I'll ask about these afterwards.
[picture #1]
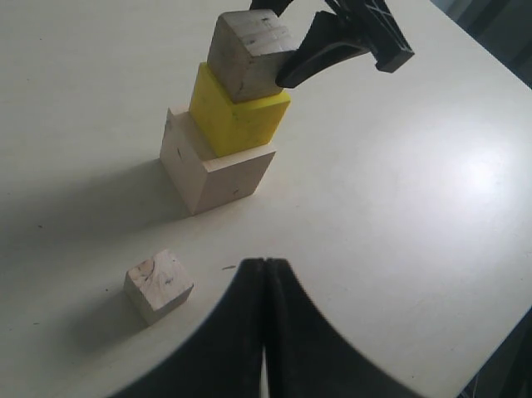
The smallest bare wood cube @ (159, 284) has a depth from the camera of 0.328 m.
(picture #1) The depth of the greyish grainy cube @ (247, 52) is 0.293 m.
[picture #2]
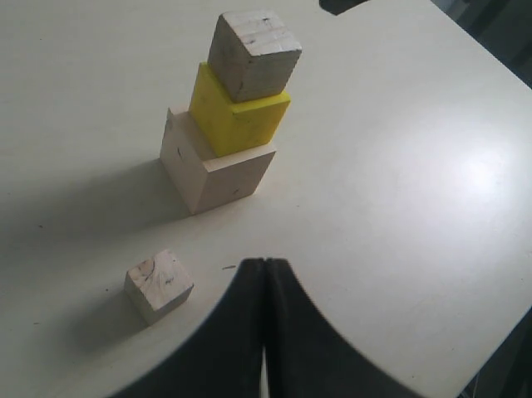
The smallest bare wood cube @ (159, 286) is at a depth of 0.328 m.
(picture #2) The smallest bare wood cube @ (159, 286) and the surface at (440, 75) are 0.640 m apart.
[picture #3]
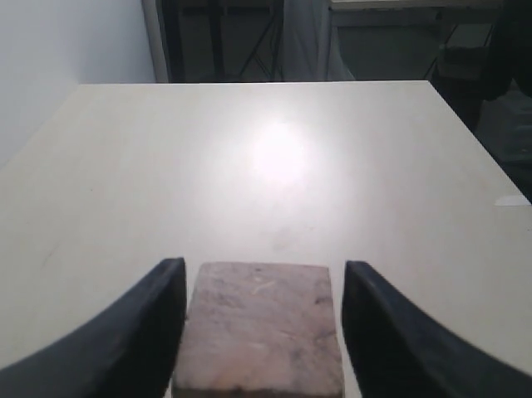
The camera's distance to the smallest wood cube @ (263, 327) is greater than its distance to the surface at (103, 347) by 0.028 m.
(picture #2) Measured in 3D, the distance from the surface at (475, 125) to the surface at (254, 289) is 0.695 m.
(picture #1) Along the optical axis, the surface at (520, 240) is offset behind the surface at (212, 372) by 0.489 m.
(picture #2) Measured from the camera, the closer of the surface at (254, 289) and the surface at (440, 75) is the surface at (254, 289).
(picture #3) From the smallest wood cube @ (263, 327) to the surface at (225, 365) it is 0.012 m.
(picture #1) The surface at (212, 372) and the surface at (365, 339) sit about 0.375 m from each other.
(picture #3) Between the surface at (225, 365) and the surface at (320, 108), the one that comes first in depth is the surface at (225, 365).
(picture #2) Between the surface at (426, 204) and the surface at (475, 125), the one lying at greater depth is the surface at (475, 125).
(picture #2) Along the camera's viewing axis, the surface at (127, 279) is 0.334 m out.
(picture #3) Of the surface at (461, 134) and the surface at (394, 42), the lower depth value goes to the surface at (461, 134).
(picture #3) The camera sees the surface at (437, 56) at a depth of 2.376 m.
